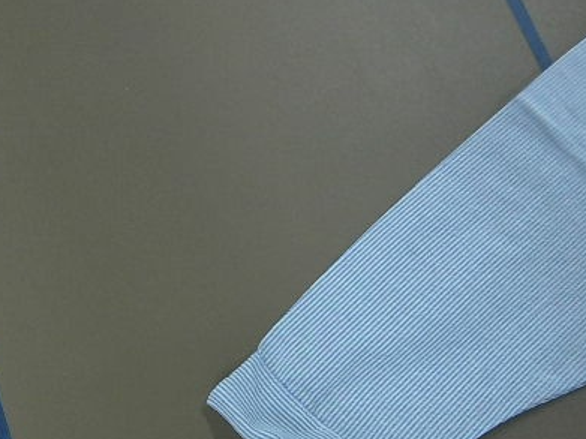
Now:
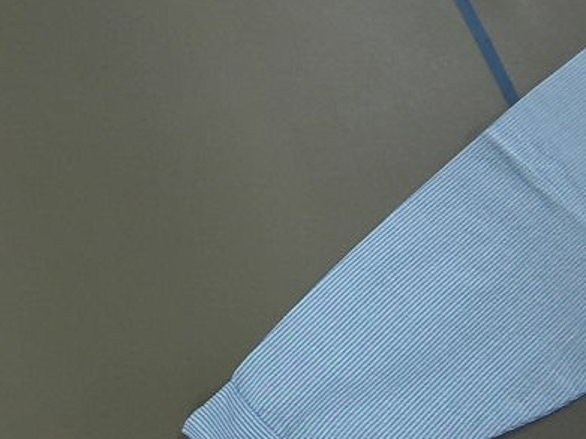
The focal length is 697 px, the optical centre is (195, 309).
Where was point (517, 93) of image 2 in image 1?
[550, 57]
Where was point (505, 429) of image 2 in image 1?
[539, 401]
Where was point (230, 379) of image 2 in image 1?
[255, 350]
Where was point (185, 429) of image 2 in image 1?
[209, 400]
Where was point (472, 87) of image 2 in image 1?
[504, 50]
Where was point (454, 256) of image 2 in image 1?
[486, 225]
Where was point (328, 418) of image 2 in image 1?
[357, 390]
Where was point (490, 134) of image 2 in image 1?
[523, 98]
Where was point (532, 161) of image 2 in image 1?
[566, 126]
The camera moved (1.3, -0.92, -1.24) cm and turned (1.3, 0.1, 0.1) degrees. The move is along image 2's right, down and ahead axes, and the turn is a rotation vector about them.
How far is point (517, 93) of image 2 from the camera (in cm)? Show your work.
In image 1: (550, 57)
Lens distortion: small
Without the rotation = (550, 57) rotated by (-1.3, -0.1, -0.1) degrees = (545, 74)
Parallax in x = 545 − 517 = 28 px
Pixels from centre = 545 − 195 = 350 px
Depth = (focal length × move right − pixels from centre × move ahead) / parallax = (697 × 1.3 − 350 × (-1.24)) / 28 = (906.1 − (-434)) / 28 = 1340.1 / 28 = 47.9 cm
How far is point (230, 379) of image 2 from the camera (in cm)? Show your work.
In image 1: (255, 350)
Lens distortion: small
Without the rotation = (255, 350) rotated by (-1.3, -0.1, -0.1) degrees = (254, 366)
Parallax in x = 254 − 230 = 24 px
Pixels from centre = 254 − 195 = 59 px
Depth = (focal length × move right − pixels from centre × move ahead) / parallax = (697 × 1.3 − 59 × (-1.24)) / 24 = (906.1 − (-73.16)) / 24 = 979.26 / 24 = 40.8 cm
